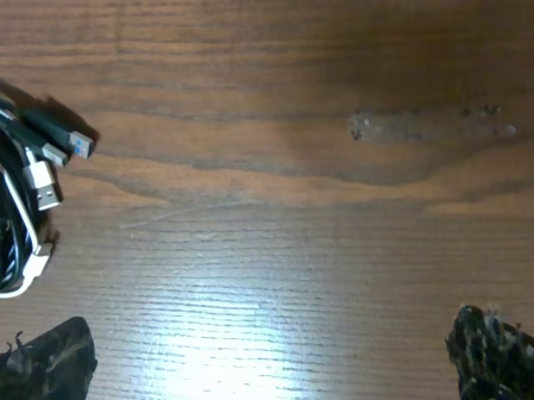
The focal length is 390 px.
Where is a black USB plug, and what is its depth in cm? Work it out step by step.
Pixel: (68, 138)
Edges: (21, 111), (92, 152)
Size in the image = √((92 − 21)² + (152 − 111)²) = 82 px
True size ≈ 4.5 cm
Distance from the camera = focal length × true size ÷ size in the image = 390 × 4.5 ÷ 82 = 21.4 cm
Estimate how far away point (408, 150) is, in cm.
19.8
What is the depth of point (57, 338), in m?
0.082
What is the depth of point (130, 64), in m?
0.212
